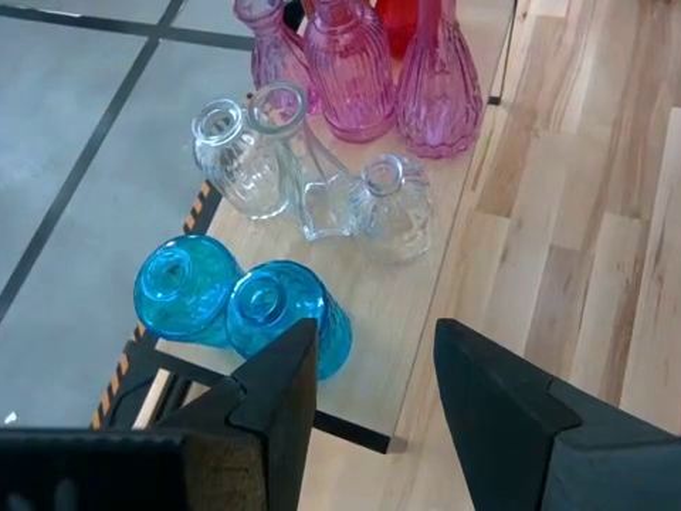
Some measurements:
The blue vase located at (190, 271) lies ahead of the gripper tips, along the gripper axis, by 16 centimeters.
Centering the tool tip on the blue vase located at (190, 271) calls for a sideways translation of 10 centimeters left.
